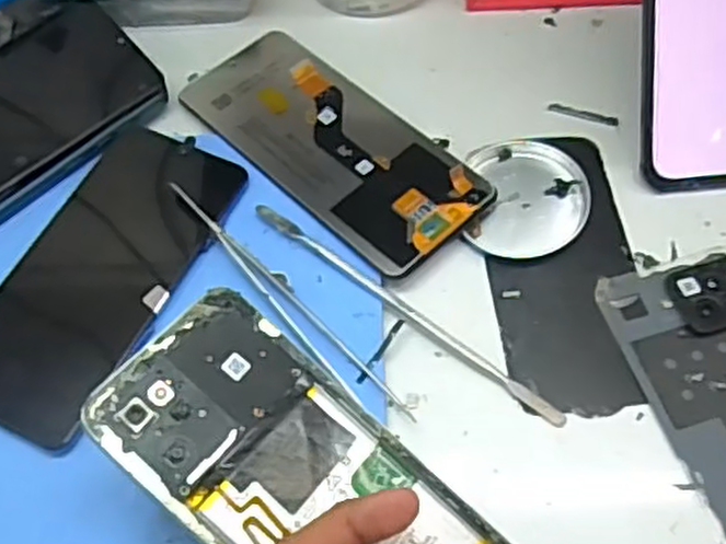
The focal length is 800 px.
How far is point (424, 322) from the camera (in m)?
0.357
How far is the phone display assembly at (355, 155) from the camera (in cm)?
40.4
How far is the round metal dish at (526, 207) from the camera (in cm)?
38.6
